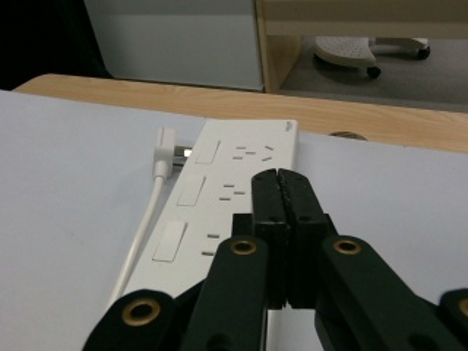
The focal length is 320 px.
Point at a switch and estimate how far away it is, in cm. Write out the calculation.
Position in the image: (171, 237)
Edge pixels: (162, 261), (177, 221)
Apparent span = √((177 - 162)² + (261 - 221)²) = 43 px
Actual span ≈ 2.8 cm
Distance = focal length × actual span / apparent span = 320 × 2.8 / 43 = 20.8 cm
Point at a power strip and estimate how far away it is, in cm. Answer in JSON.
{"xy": [242, 148], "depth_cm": 25.9}
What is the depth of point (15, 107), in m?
0.434
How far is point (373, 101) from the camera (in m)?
1.426
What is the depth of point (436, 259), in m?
0.195
